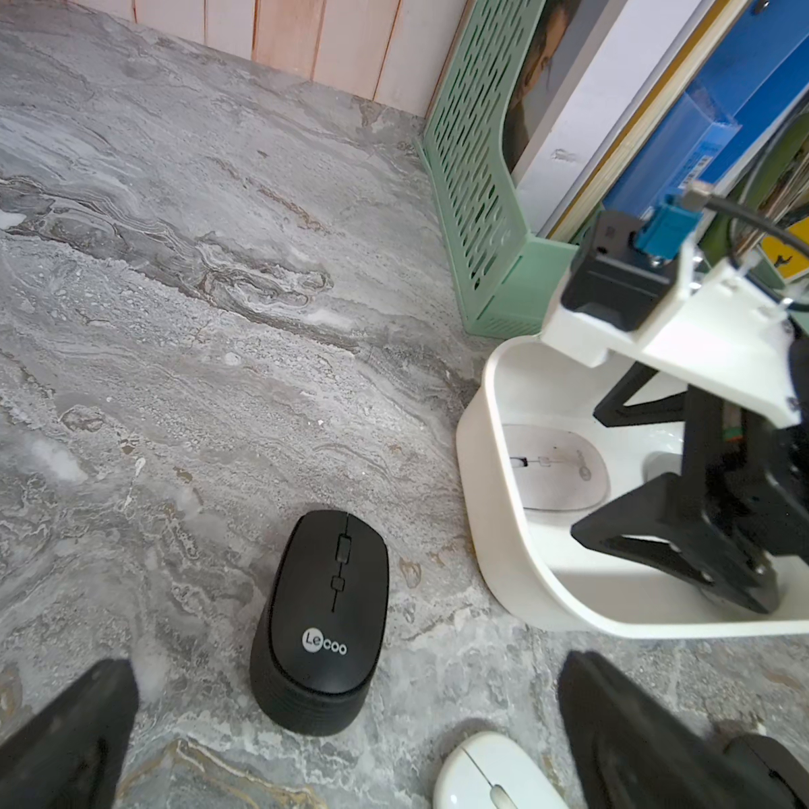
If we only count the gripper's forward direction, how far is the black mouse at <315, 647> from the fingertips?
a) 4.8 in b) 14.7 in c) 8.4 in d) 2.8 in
d) 2.8 in

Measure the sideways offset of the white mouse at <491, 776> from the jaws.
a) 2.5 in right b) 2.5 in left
a) 2.5 in right

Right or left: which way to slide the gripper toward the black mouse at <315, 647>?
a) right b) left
b) left

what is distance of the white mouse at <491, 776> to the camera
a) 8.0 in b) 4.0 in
a) 8.0 in

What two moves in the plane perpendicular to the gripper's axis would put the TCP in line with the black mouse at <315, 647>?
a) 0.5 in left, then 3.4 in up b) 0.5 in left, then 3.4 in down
b) 0.5 in left, then 3.4 in down

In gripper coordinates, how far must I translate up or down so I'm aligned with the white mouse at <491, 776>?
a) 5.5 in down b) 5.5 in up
a) 5.5 in down

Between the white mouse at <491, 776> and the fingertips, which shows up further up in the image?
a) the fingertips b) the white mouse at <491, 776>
a) the fingertips

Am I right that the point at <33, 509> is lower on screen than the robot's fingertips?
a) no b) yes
a) no

